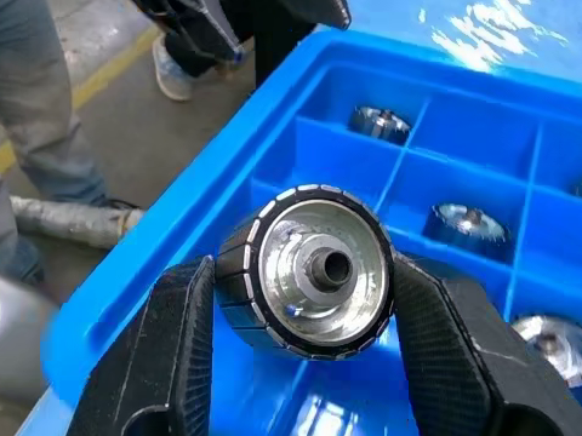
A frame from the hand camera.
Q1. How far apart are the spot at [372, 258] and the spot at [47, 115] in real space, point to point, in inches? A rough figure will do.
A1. About 36 inches, straight-line.

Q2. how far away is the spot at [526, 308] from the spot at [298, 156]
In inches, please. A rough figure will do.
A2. The distance is about 5 inches.

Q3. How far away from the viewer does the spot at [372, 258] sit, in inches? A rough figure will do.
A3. The depth is 4 inches.

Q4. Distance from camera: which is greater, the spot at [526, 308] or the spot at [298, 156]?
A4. The spot at [298, 156] lies farther out.

